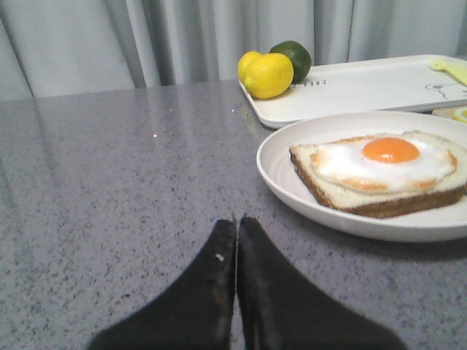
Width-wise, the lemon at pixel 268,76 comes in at 7 cm.
